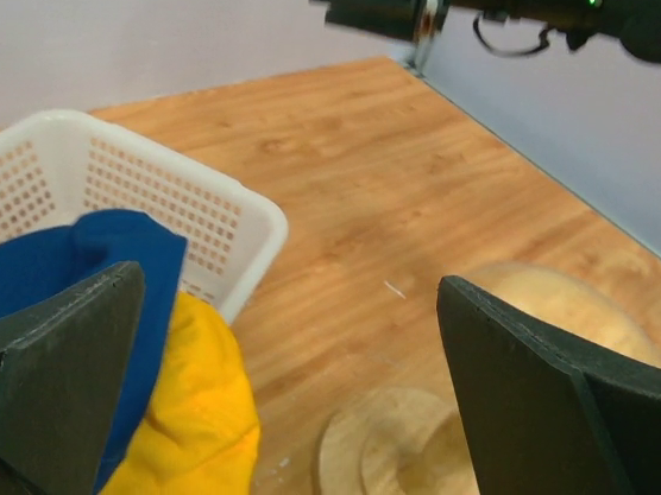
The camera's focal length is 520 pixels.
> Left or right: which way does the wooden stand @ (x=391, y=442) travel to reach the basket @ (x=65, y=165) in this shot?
left
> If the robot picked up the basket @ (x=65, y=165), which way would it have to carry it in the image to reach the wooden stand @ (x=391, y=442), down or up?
down
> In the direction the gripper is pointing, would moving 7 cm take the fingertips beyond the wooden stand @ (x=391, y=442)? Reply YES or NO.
YES
